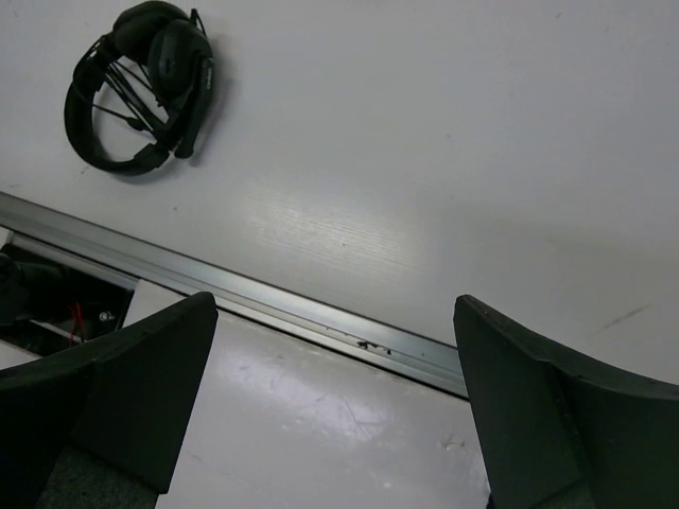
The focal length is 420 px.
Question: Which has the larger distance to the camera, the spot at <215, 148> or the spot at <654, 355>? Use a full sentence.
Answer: Of the spot at <215, 148> and the spot at <654, 355>, the camera is farther from the spot at <215, 148>.

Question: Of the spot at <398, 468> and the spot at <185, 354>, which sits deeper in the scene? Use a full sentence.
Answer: As for the spot at <398, 468> and the spot at <185, 354>, the farther away is the spot at <398, 468>.

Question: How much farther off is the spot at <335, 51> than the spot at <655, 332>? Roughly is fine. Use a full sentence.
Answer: How much farther the spot at <335, 51> is than the spot at <655, 332> from the camera: 110 mm.

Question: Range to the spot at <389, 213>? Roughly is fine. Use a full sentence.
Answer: In this image, the depth of the spot at <389, 213> is roughly 420 mm.

